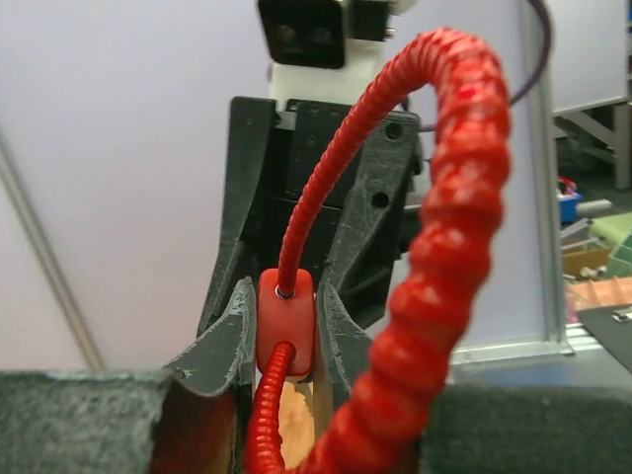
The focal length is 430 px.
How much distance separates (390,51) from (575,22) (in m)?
3.436

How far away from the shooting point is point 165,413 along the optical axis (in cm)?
3.3

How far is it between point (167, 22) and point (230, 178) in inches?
26.72

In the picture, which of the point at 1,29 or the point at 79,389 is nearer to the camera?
the point at 79,389

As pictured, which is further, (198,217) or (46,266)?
(46,266)

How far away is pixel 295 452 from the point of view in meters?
0.707

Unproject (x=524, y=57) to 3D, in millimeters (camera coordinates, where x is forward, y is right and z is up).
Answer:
(685, 327, 282)

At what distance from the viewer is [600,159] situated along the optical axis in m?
3.940

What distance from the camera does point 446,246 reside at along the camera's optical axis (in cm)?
4.4

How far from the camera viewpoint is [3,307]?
809mm

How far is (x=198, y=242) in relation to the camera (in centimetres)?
87.5

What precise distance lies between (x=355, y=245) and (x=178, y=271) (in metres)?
0.791

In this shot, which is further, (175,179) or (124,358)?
(124,358)

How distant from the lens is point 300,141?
210 millimetres

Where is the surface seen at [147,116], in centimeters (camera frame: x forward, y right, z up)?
(79.6, -32.1, 23.0)

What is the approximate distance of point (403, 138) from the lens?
190mm

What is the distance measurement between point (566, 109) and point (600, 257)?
186.3 cm
